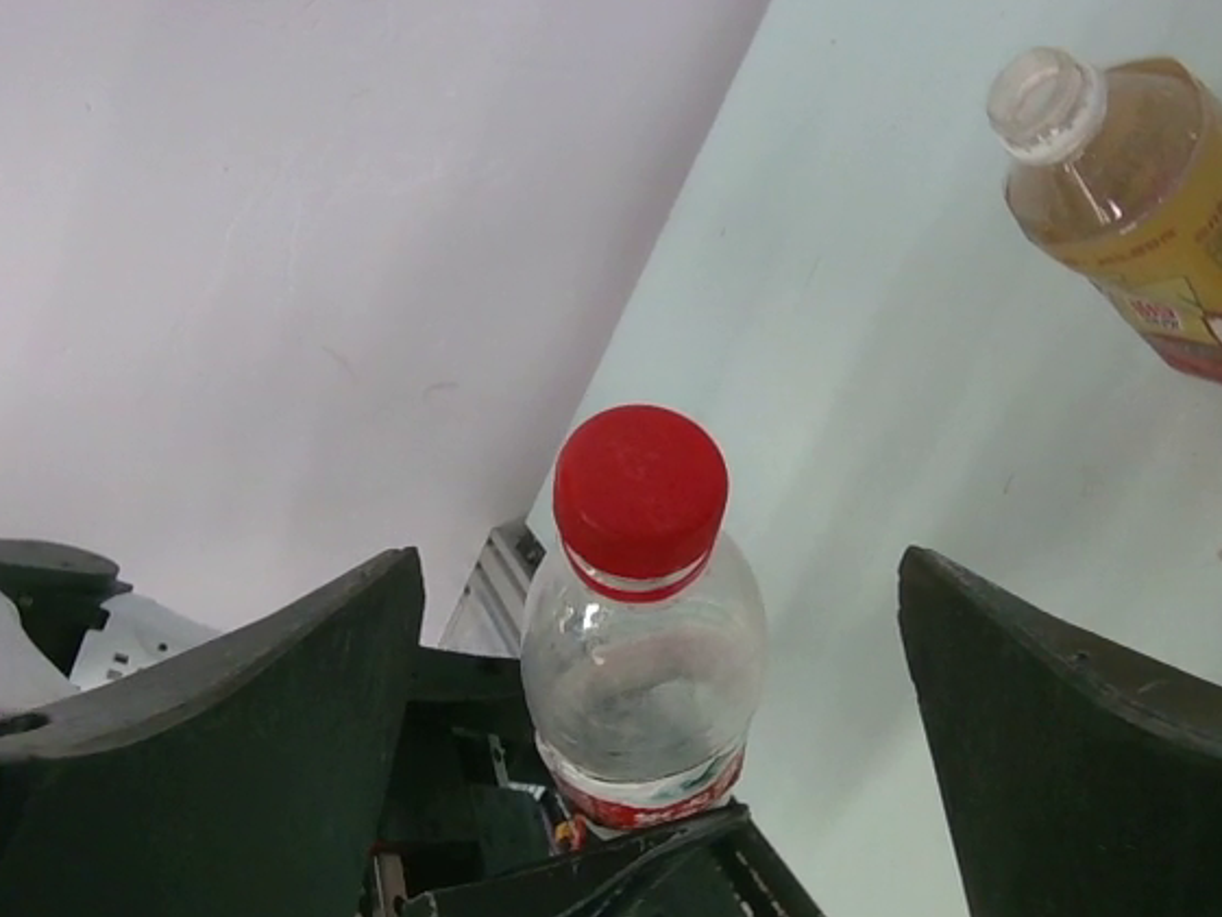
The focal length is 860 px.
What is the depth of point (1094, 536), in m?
0.378
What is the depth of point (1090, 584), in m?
0.374
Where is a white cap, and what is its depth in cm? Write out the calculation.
Position in the image: (1044, 105)
Opposite edges: (1008, 65), (1085, 142)
Size in the image = sqrt((1085 - 1008)**2 + (142 - 65)**2) = 109 px
Real size ~ 3.3 cm
Depth = focal length * real size / size in the image = 860 * 3.3 / 109 = 26.0 cm
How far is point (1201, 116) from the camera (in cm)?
24.6
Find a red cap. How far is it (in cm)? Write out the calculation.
Position in the image: (604, 497)
Opposite edges: (640, 406), (640, 580)
Size in the image = 580 - 406 = 174 px
Real size ~ 3.4 cm
Depth = focal length * real size / size in the image = 860 * 3.4 / 174 = 16.8 cm
